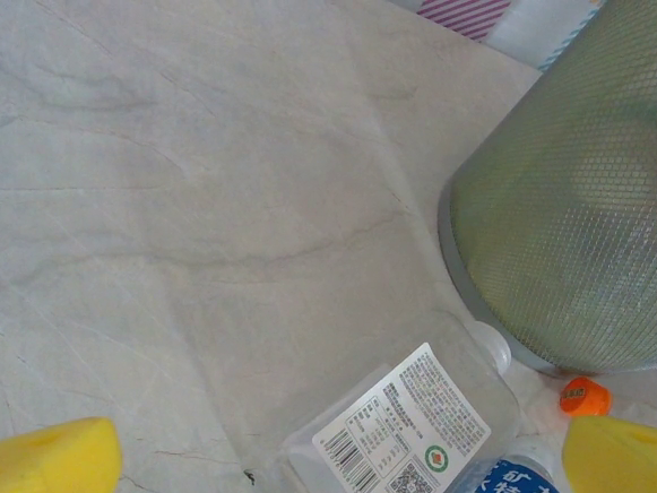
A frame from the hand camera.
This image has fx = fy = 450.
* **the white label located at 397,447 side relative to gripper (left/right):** right
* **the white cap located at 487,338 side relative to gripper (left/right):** right
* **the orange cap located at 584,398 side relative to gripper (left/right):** right
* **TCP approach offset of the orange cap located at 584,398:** 16.9 centimeters
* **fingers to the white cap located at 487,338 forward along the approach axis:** 15.7 centimeters
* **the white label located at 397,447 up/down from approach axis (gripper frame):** down by 9.6 centimeters
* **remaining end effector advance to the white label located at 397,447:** 8.7 centimeters
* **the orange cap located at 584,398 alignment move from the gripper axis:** right by 17.2 centimeters, down by 14.1 centimeters
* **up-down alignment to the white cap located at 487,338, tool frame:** down by 8.2 centimeters
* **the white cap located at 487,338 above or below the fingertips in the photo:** above
